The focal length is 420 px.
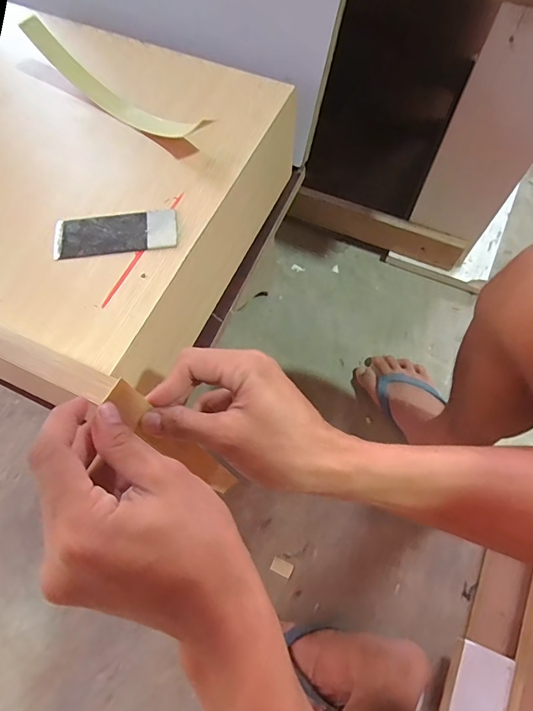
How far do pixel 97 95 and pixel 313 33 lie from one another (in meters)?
0.39

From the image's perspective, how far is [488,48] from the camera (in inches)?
20.75

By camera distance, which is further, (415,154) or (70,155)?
(415,154)

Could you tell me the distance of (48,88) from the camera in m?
0.44

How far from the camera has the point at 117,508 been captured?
188mm

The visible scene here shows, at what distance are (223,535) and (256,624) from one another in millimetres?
43

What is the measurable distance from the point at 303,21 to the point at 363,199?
1.522 ft

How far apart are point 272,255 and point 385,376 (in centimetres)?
31.6

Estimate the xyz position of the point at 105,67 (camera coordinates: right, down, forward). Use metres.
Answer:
(-0.170, -0.302, 0.449)

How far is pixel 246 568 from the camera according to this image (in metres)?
0.21

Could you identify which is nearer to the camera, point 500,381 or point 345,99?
point 500,381

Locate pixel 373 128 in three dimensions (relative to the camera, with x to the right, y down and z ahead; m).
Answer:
(0.237, -0.499, 0.955)

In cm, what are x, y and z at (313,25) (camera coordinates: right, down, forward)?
(6.8, -47.9, 63.2)

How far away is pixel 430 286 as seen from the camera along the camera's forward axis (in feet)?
2.75

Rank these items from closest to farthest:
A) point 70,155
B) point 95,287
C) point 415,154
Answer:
1. point 95,287
2. point 70,155
3. point 415,154

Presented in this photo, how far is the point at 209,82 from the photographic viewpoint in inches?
16.82

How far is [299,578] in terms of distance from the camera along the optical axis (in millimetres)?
665

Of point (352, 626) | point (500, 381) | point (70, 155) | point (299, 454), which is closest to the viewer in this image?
point (299, 454)

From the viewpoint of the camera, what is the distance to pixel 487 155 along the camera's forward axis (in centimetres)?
66.3

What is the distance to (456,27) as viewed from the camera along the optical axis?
0.84 metres

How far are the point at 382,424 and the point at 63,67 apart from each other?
2.137ft

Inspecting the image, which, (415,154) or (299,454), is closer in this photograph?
(299,454)

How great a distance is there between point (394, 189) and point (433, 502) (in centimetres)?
94.0
